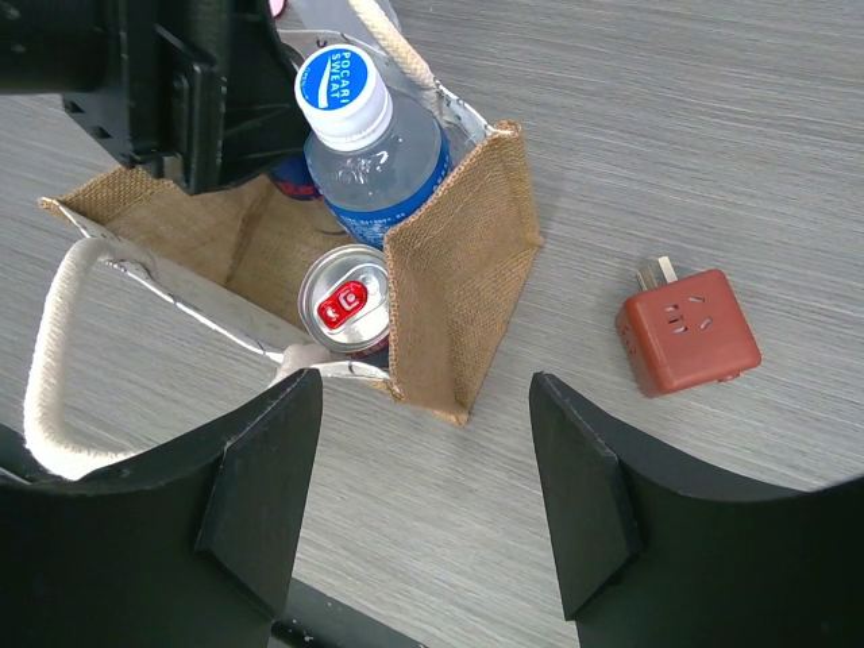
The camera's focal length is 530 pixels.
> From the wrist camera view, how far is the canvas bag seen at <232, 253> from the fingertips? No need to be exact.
roughly 27 centimetres
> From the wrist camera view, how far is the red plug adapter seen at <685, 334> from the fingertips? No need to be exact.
roughly 19 centimetres
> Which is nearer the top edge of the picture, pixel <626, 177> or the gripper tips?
pixel <626, 177>
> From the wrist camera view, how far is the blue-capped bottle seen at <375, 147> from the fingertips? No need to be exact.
roughly 10 centimetres
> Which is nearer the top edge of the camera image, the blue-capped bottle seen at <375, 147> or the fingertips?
the blue-capped bottle seen at <375, 147>
